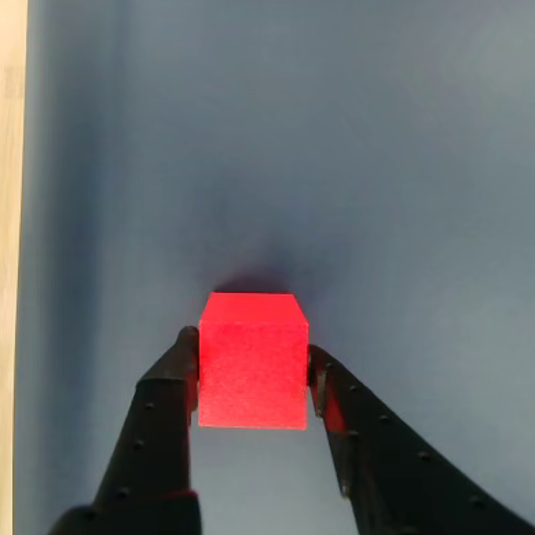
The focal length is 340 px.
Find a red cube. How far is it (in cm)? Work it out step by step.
Pixel: (253, 333)
Opposite edges: (200, 359), (306, 361)
Apparent size = √((306 − 200)² + (361 − 359)²) = 106 px
Real size ≈ 3.6 cm
Depth = focal length × real size ÷ apparent size = 340 × 3.6 ÷ 106 = 11.5 cm
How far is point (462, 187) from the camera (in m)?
0.156
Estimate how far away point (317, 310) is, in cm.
16.2
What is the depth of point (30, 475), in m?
0.173
